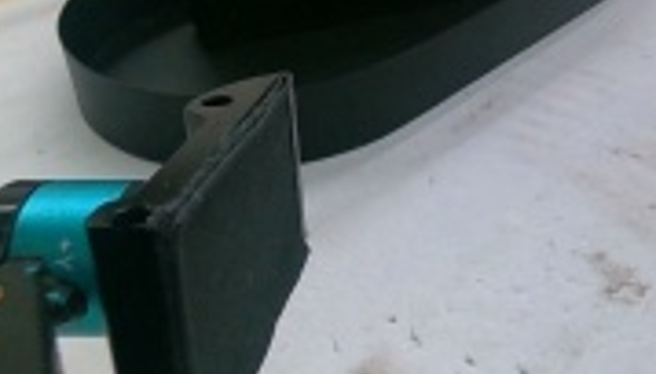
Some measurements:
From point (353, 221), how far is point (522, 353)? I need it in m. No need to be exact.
0.07 metres
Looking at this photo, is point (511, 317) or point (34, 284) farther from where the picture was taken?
point (511, 317)
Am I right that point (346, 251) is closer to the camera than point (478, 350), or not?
no
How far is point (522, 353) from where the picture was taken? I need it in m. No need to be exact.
0.21 metres
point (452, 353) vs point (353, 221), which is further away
point (353, 221)
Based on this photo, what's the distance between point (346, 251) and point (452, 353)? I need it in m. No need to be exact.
0.05 metres
